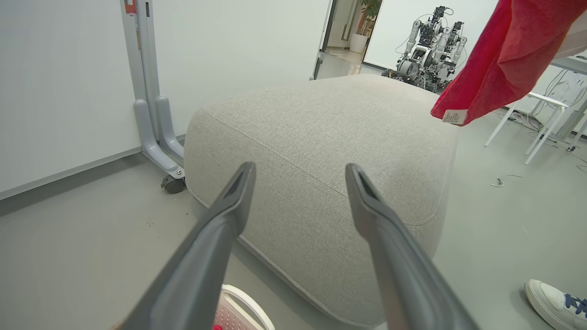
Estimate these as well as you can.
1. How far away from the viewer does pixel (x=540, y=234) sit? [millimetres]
About 873 millimetres from the camera.
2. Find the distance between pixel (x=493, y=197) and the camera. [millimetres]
That's 1048 millimetres.
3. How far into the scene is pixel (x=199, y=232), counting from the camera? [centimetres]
Looks like 7.1 centimetres.
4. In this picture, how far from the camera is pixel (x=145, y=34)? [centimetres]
About 60.1 centimetres from the camera.
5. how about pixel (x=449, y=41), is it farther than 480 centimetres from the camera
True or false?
False.
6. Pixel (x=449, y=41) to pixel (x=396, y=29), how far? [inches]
Straight line: 35.6 inches.
